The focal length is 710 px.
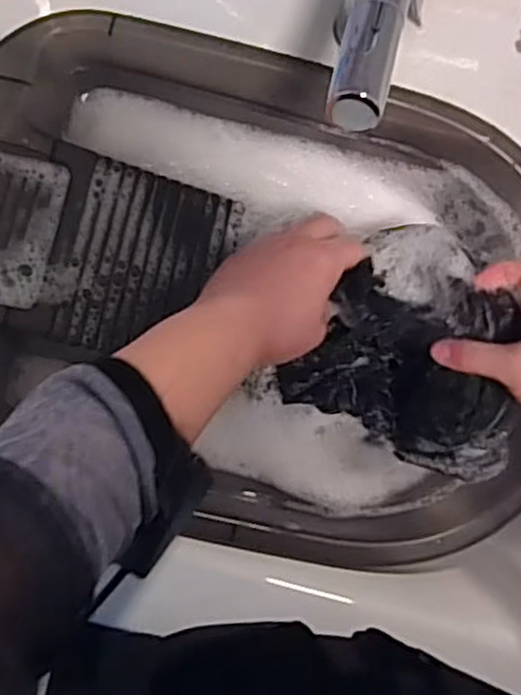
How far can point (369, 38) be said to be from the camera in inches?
14.31

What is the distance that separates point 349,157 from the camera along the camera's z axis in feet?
1.80

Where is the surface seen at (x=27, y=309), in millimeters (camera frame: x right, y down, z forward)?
(-159, -26, 468)

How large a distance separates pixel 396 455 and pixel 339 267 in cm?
17.2

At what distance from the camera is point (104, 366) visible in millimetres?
333

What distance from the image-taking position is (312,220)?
1.570ft

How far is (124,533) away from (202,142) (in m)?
0.33

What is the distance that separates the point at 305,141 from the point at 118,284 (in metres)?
0.18

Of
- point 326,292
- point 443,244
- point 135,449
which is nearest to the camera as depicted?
point 135,449

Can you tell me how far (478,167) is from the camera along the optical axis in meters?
0.51

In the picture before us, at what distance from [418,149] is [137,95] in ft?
0.72

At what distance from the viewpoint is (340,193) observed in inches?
22.00

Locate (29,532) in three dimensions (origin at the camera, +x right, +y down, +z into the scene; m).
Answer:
(-0.090, 0.071, 0.278)

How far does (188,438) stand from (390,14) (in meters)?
0.25

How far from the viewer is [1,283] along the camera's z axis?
0.47 meters

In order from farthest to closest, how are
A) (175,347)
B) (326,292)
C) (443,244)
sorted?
(443,244)
(326,292)
(175,347)

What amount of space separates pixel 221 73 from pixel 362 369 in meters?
0.24

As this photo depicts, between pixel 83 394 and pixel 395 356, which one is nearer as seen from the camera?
pixel 83 394

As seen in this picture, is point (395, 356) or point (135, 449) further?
point (395, 356)

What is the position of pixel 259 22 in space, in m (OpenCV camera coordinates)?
(-0.001, -0.267, 0.555)

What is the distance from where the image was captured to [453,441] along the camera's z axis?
498mm

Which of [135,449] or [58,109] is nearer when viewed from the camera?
[135,449]

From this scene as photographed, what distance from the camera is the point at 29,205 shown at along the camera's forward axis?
18.76 inches
